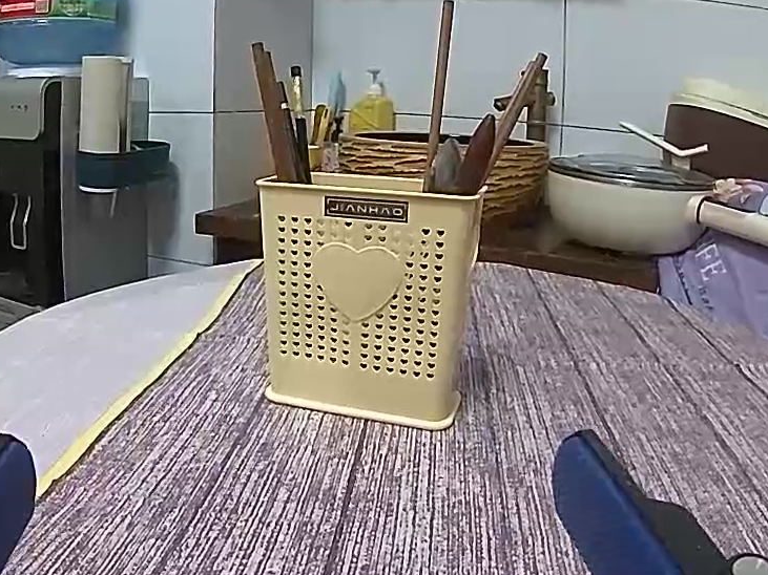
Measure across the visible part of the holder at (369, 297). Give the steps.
Actual size ≈ 13.3 cm
Edges: (265, 286), (466, 309)
Size in pixels = √((466 − 265)² + (309 − 286)²) = 202 px
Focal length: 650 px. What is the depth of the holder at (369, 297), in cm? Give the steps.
Depth = focal length × actual size ÷ size in pixels = 650 × 13.3 ÷ 202 = 42.8 cm
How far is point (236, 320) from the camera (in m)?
0.610
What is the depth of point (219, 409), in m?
0.434
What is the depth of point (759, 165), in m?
0.891
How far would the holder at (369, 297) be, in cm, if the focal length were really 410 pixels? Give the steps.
Depth = focal length × actual size ÷ size in pixels = 410 × 13.3 ÷ 202 = 27.0 cm
